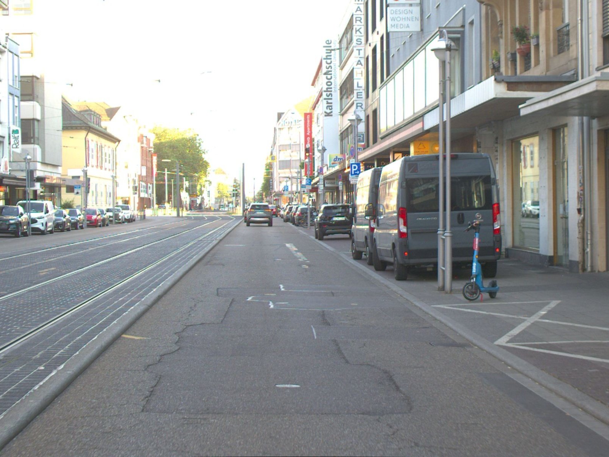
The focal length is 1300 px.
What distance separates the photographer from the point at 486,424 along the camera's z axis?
30.2 feet

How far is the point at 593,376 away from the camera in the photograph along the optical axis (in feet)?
38.2

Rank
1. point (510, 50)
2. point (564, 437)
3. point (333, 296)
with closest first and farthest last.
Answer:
point (564, 437) < point (333, 296) < point (510, 50)

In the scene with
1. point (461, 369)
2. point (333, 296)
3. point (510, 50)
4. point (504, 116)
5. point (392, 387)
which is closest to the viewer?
point (392, 387)

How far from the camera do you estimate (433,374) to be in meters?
12.0

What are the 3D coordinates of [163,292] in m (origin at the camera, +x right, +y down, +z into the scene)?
(-2.27, 1.02, 20.88)

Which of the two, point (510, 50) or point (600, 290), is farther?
point (510, 50)

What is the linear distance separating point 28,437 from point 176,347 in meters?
5.34

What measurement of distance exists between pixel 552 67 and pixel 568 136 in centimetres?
198

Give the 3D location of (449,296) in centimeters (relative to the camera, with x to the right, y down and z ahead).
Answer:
(240, 112, 2170)

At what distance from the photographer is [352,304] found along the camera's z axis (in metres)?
20.2

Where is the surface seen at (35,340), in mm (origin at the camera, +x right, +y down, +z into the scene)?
(-2850, 1175, 13798)

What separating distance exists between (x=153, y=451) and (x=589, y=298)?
13.3 m

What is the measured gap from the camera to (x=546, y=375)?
468 inches

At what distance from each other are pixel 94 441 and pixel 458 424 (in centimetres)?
257

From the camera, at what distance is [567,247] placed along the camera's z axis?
29404 mm

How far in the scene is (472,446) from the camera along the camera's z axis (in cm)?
831

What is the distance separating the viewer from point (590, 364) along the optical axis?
41.5 feet

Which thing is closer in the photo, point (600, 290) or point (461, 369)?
point (461, 369)

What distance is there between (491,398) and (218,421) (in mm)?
2551

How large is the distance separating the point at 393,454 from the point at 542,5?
26513 millimetres

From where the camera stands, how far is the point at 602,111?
79.1 feet

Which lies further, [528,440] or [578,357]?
[578,357]
